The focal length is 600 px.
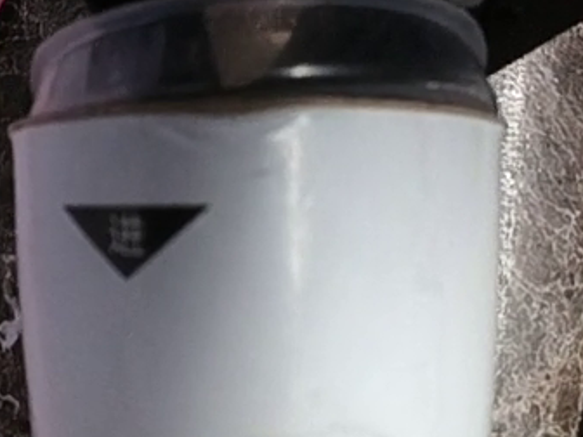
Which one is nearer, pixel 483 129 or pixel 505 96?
pixel 483 129

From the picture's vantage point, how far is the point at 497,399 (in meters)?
0.188

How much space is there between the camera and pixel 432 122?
5.3cm

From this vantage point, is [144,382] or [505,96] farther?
[505,96]

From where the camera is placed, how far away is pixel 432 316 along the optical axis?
5.6cm

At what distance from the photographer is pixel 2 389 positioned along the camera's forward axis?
0.191 m

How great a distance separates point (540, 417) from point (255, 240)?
17.7 cm

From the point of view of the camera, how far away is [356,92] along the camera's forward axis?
49mm

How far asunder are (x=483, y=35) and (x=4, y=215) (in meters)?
0.187

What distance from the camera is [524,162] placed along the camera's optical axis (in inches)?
7.90

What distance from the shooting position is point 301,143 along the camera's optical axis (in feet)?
0.157

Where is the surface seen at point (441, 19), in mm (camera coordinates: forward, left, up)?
(56, -15, 19)

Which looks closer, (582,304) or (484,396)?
(484,396)

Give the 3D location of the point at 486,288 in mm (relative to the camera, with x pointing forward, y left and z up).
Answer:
(63, -21, -8)

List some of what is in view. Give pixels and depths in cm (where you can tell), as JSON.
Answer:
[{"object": "clear collar", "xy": [255, 51]}, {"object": "tube", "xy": [252, 307], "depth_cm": 5.0}]

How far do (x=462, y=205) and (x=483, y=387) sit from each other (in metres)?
0.023

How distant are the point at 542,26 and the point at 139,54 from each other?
0.048 metres

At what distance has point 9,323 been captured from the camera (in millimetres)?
195
